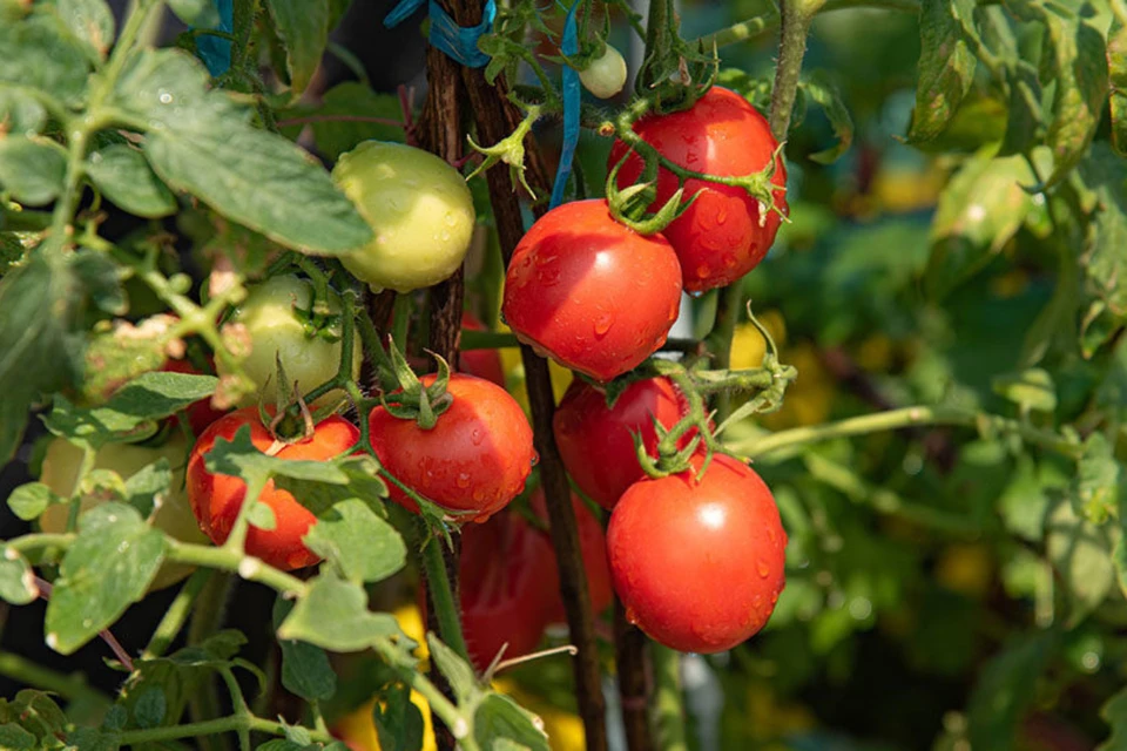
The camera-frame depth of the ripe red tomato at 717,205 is 60.6 centimetres.
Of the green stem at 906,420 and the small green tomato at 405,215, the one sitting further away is the green stem.
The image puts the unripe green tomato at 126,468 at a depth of 65.9 centimetres.
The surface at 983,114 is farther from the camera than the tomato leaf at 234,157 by 37.4 centimetres.
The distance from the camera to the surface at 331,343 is 58.6 centimetres.
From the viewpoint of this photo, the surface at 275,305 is 58.0 centimetres away.
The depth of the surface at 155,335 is 50.4 centimetres.
